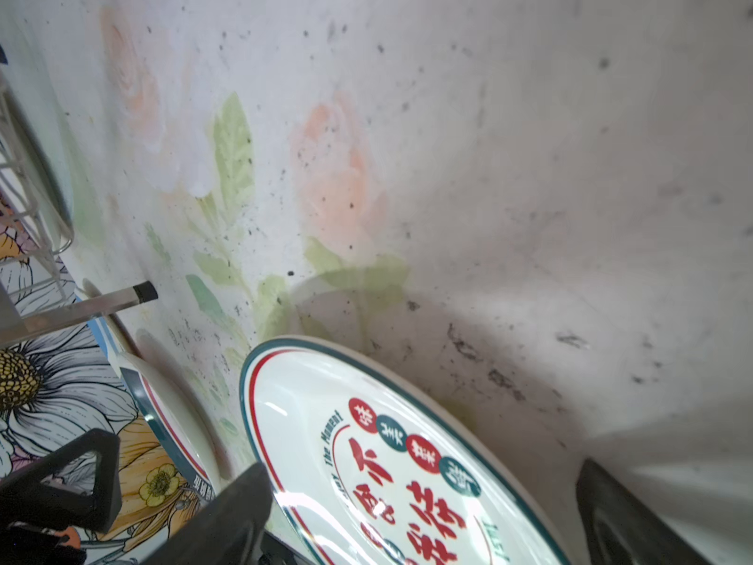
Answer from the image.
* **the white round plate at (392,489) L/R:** Left
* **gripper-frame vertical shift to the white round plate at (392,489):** Down by 57 mm
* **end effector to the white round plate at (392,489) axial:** 36 mm
